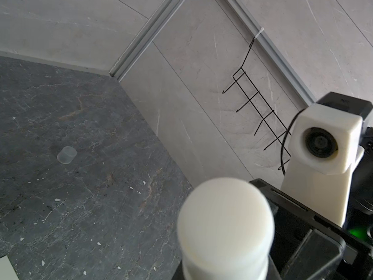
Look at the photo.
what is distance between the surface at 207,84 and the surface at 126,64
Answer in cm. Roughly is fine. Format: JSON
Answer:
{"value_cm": 32}
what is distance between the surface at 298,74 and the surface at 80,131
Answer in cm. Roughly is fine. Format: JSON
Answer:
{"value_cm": 62}
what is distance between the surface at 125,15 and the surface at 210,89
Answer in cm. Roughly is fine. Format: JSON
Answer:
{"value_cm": 33}
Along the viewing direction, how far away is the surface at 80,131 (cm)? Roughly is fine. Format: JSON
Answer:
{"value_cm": 56}
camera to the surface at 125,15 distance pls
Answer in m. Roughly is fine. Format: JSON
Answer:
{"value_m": 0.69}
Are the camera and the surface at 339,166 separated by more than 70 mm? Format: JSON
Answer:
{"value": true}
